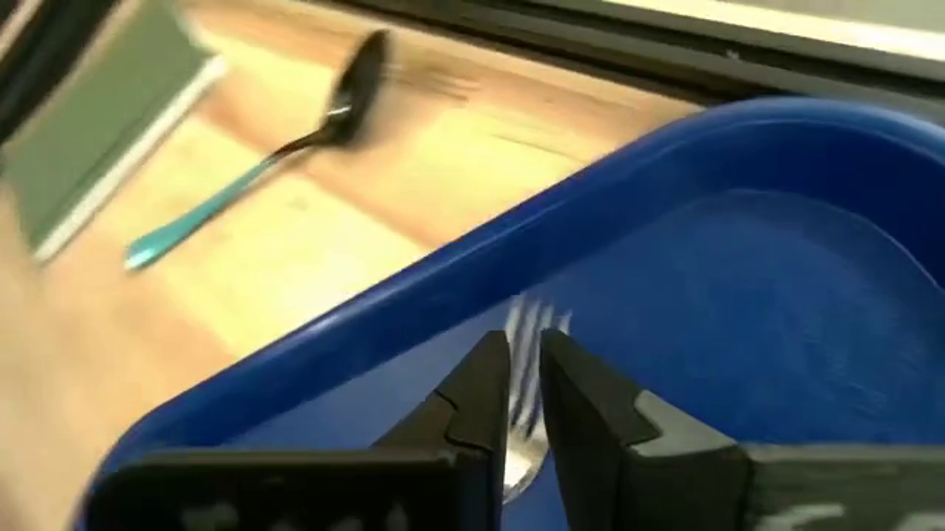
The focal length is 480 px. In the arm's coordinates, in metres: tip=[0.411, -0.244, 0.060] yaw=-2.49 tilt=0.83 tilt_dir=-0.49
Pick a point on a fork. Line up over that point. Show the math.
Fork: pixel (533, 317)
Spot straight below the gripper: (586, 382)
Error right in the picture ≈ -0.017 m
Error up in the picture ≈ 0.023 m
Picture right, in the arm's axes = (cos(yaw), sin(yaw)) = (cos(-2.49), sin(-2.49)) = (-0.795, -0.606)
Picture up, in the arm's axes = (-sin(yaw), cos(yaw)) = (0.606, -0.795)
Move = error right × picture right + error up × picture up = -0.017 × (-0.795, -0.606) + 0.023 × (0.606, -0.795) = (0.027, -0.008) m
Goal = tip + move = (0.411, -0.244) + (0.027, -0.008) = (0.438, -0.252) m
Distance to move = √(0.027² + (-0.008)²) = 0.028 m
Already lined up (within 0.02 m)? 0.028 ≥ 0.02, so no
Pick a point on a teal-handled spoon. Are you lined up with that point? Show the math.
Teal-handled spoon: pixel (359, 81)
Spot straight below the gripper: (586, 382)
Error right in the picture ≈ -0.090 m
Error up in the picture ≈ 0.139 m
Picture right, in the arm's axes = (cos(yaw), sin(yaw)) = (cos(-2.49), sin(-2.49)) = (-0.795, -0.606)
Picture up, in the arm's axes = (-sin(yaw), cos(yaw)) = (0.606, -0.795)
Move = error right × picture right + error up × picture up = -0.090 × (-0.795, -0.606) + 0.139 × (0.606, -0.795) = (0.156, -0.056) m
Goal = tip + move = (0.411, -0.244) + (0.156, -0.056) = (0.567, -0.300) m
Distance to move = √(0.156² + (-0.056)²) = 0.166 m
Lined up (within 0.02 m)? 0.166 ≥ 0.02, so no
